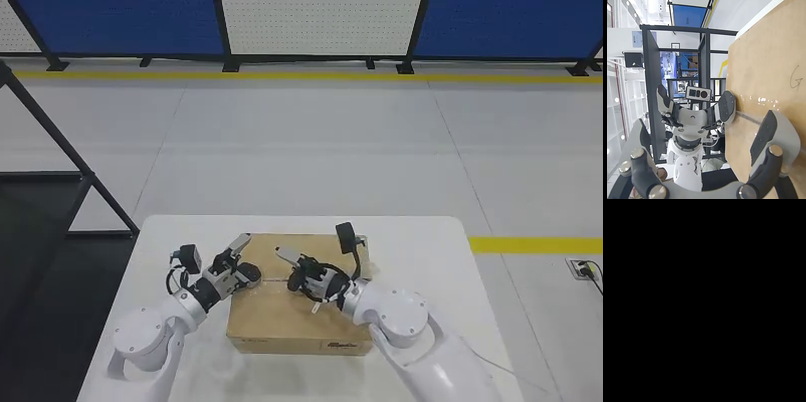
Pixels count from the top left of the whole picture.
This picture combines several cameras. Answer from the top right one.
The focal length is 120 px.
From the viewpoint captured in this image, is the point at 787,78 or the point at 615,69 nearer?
the point at 787,78

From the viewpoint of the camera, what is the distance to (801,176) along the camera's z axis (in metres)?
0.085

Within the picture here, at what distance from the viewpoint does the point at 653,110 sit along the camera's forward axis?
690 millimetres

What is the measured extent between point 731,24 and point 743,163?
2.213 metres

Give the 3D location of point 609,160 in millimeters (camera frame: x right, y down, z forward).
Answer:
(-3188, 1988, 3836)

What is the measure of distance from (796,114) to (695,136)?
0.189 metres

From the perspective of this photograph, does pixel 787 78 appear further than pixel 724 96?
No

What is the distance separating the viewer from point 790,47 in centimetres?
9.5

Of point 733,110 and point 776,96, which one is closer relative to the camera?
point 776,96

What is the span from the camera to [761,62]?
0.136 m

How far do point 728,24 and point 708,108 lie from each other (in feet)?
7.410

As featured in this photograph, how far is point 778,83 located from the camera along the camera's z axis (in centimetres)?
11.1

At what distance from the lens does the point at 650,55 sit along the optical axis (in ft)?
2.239

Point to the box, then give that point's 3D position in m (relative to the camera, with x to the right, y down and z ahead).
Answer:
(803, 86), at (0.072, -0.009, 0.085)

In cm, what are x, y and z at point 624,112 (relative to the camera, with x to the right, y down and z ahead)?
(-299.3, 49.1, 444.8)

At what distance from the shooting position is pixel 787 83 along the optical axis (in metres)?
0.100

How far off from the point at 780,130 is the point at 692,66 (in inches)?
139.00

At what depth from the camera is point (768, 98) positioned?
0.125 m
